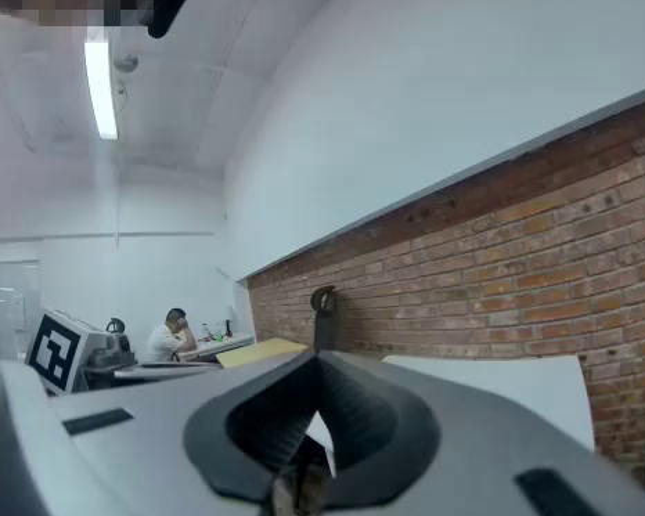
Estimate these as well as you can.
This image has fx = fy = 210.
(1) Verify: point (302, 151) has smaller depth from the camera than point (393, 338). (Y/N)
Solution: N
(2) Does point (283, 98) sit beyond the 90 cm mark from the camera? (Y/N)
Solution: Y
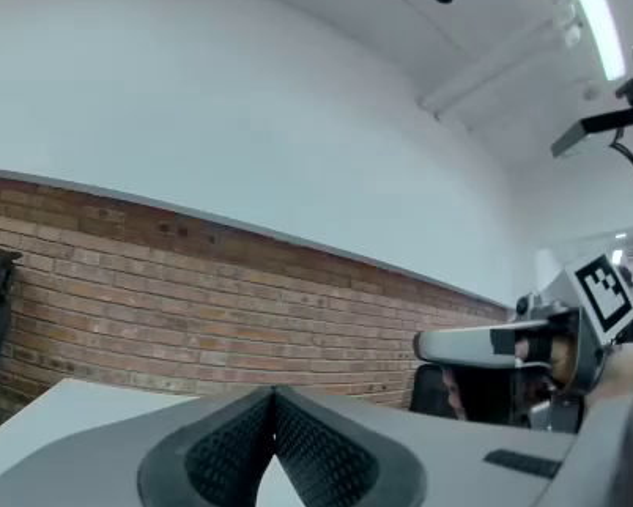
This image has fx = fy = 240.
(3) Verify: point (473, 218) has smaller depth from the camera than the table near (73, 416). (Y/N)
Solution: N
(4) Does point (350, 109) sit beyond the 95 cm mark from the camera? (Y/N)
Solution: Y
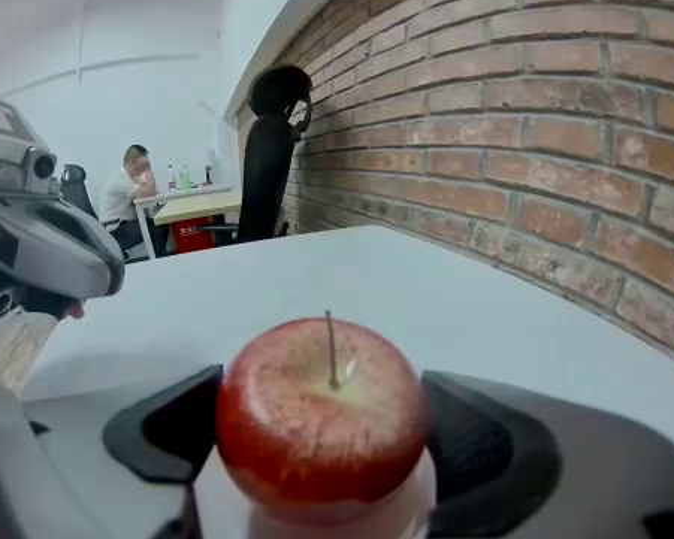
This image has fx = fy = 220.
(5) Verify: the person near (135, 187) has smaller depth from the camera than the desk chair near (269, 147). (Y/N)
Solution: N
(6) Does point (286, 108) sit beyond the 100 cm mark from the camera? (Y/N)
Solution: N
